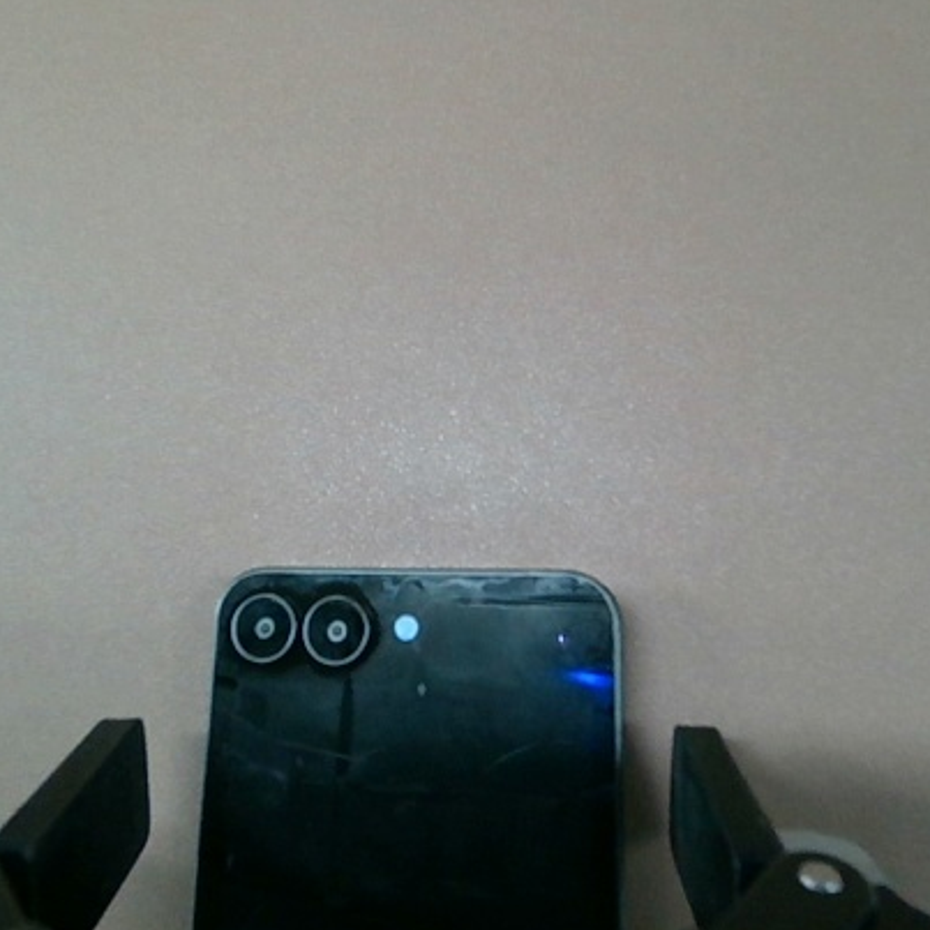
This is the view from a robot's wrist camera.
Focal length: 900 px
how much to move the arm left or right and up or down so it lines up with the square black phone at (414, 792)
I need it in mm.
0 mm left and 4 mm down

